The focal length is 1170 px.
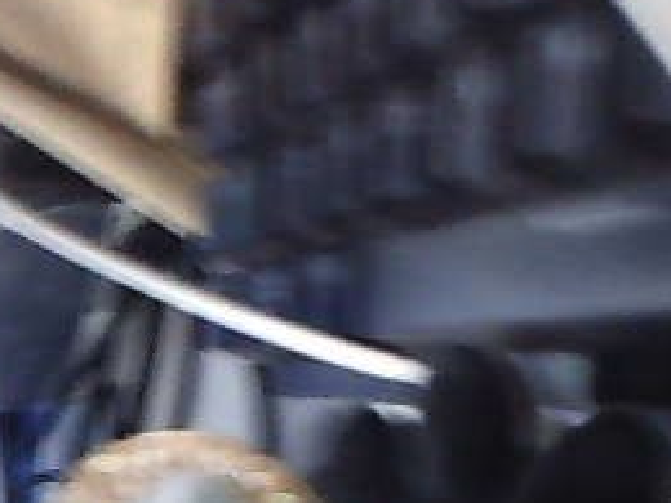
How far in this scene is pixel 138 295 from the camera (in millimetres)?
359

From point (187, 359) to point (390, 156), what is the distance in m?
0.185

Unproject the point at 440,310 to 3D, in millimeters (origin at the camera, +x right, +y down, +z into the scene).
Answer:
(14, 8, 153)

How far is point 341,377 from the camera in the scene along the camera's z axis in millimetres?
201

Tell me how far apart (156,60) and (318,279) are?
100 mm

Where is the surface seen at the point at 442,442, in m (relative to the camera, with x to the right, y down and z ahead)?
(0.013, 0.023, 0.137)

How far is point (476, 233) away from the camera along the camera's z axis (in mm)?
145

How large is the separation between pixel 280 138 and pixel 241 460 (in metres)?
0.066

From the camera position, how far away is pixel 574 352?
13.6cm

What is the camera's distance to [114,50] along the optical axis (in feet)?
0.874

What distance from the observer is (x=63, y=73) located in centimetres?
26.4

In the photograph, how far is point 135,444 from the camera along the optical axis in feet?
0.806

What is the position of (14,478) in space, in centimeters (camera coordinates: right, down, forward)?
(-10.9, 7.7, 40.6)

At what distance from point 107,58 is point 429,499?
16.0 centimetres

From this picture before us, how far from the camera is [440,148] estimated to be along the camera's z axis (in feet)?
0.493

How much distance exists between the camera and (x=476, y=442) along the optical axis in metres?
0.133

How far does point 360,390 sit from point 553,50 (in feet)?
0.277
